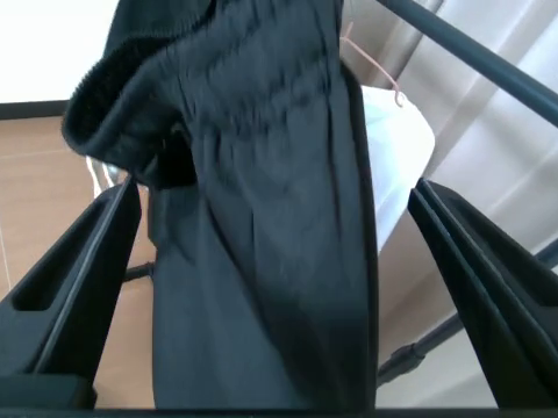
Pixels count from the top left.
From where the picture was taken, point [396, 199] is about 0.714 m away.
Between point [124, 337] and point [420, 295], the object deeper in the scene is point [124, 337].
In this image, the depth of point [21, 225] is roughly 1.353 m.
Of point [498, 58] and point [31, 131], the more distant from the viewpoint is point [31, 131].
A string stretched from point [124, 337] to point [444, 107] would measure 1.152 m.
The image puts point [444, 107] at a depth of 0.731 m.
